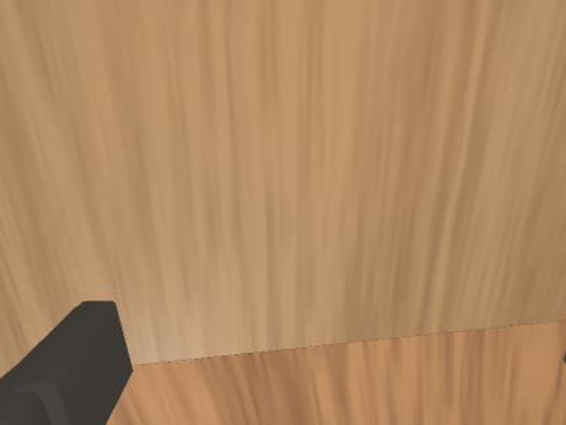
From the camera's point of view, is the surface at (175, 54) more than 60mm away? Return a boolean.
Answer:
True
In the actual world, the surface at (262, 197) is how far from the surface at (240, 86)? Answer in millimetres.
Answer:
~30mm
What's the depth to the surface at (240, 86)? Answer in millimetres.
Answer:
~108mm
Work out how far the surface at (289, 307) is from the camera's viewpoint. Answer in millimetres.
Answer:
~133mm
